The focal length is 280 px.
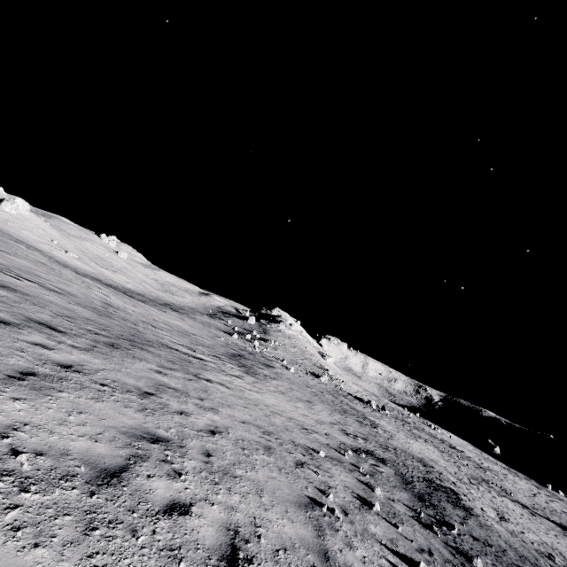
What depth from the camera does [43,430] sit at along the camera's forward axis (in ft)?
14.5

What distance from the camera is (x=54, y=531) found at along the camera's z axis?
301 cm

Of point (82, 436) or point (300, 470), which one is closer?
point (82, 436)

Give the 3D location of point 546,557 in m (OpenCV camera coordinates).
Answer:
(12.54, 13.09, 13.53)

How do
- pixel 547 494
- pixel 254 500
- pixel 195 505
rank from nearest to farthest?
1. pixel 195 505
2. pixel 254 500
3. pixel 547 494

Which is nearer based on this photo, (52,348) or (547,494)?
(52,348)

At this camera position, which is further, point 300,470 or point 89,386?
point 300,470

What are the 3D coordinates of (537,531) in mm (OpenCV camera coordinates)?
(16885, 16472, 18859)

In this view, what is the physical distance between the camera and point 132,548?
3330 mm

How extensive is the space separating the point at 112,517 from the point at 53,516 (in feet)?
2.27

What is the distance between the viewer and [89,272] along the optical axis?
49.8 meters

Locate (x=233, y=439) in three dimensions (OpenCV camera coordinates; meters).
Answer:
(-1.48, 4.63, 8.40)

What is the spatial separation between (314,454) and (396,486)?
4.59m

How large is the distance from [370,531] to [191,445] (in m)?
5.18

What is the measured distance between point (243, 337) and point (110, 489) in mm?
66653

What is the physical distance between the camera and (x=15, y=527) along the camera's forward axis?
111 inches

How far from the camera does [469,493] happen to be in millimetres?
20234

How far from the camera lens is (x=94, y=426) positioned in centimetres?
525

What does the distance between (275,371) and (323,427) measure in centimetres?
1844

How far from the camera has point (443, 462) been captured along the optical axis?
30609 mm

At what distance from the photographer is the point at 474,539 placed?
36.1ft

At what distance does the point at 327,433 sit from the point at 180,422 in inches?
449

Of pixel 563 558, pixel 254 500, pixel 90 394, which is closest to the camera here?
pixel 254 500
